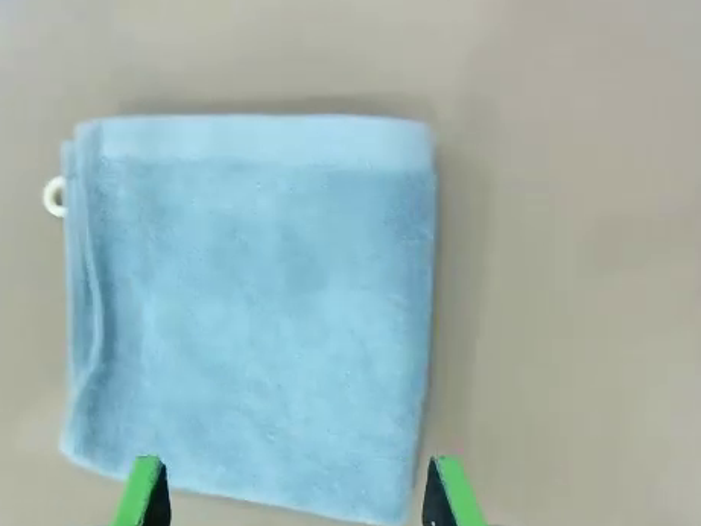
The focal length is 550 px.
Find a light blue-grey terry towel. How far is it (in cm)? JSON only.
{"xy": [251, 306], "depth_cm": 26.1}
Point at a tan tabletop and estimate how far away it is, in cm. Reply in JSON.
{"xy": [601, 253], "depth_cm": 21.7}
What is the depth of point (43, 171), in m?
0.278
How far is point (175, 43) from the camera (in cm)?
24.7
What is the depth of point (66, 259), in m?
0.282
